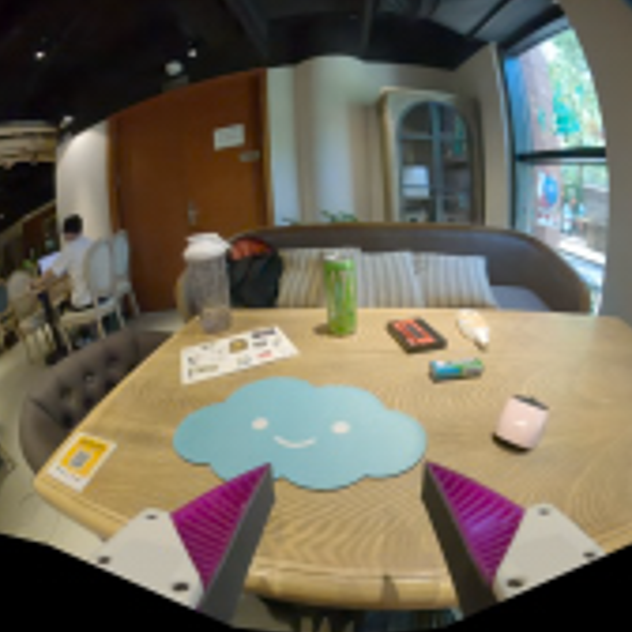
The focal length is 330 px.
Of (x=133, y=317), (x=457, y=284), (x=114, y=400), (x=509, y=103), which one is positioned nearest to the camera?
(x=114, y=400)

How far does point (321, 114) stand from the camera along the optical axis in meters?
2.609

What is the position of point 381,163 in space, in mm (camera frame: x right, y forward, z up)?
(556, 2653, 1358)

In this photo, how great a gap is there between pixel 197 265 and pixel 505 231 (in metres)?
1.484

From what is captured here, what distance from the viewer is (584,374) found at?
0.418 m

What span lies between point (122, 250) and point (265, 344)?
304.5 centimetres

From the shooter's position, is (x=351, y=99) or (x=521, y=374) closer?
(x=521, y=374)

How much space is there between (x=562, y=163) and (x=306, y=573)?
225.5cm

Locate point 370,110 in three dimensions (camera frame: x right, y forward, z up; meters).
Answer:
(0.461, 2.575, 1.905)

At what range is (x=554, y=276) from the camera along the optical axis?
1169 millimetres

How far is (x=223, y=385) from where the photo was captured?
0.508m

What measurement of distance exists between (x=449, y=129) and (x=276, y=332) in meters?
2.603

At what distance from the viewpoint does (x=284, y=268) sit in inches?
66.28

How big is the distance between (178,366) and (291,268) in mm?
1120

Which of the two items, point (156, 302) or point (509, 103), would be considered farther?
point (156, 302)

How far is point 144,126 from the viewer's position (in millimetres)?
2765

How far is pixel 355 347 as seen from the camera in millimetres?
591

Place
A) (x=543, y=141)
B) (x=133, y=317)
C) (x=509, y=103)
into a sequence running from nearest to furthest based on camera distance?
1. (x=543, y=141)
2. (x=509, y=103)
3. (x=133, y=317)

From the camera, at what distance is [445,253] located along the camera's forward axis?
4.958 feet

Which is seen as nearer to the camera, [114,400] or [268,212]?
[114,400]

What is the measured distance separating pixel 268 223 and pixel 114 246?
5.076 feet

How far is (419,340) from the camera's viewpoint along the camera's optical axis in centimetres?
56.2

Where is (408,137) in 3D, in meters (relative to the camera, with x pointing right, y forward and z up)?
(0.720, 2.334, 1.481)
